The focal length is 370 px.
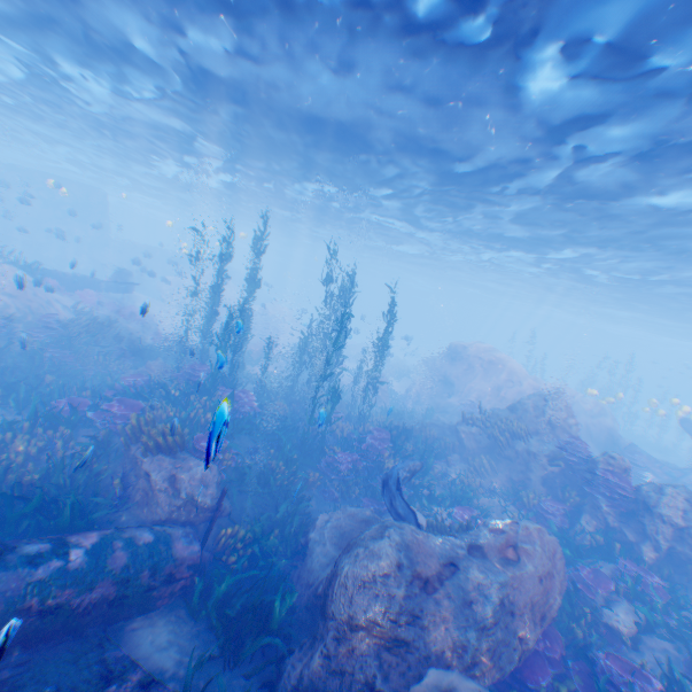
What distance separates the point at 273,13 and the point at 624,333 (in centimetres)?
7298

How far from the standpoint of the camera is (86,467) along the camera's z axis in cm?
896

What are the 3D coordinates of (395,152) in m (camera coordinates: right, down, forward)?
(2.09, -8.24, 15.42)

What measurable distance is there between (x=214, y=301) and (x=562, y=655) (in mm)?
16245

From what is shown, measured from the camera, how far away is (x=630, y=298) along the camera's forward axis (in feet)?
108

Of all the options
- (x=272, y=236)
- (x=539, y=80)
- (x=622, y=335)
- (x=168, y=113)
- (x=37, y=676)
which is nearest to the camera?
(x=37, y=676)

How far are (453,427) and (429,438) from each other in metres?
1.35

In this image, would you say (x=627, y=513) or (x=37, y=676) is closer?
(x=37, y=676)

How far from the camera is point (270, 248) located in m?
77.2

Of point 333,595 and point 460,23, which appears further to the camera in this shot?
point 460,23

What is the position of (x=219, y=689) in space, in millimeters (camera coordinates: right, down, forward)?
(-1833, 4971, 5417)

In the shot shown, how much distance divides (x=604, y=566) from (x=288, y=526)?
8.85 m

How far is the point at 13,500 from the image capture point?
737 centimetres

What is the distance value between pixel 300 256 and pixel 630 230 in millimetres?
66233

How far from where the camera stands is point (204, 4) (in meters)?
9.50

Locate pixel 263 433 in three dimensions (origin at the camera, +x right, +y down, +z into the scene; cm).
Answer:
(-328, 344, 1463)

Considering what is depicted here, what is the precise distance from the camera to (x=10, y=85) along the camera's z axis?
764 inches

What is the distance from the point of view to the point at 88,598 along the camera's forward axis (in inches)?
225

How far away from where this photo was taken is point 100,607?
5843 millimetres

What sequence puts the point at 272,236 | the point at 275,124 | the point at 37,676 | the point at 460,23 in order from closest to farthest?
the point at 37,676 → the point at 460,23 → the point at 275,124 → the point at 272,236

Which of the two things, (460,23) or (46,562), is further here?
(460,23)

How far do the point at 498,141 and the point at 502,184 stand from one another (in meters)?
3.68

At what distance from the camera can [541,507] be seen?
494 inches
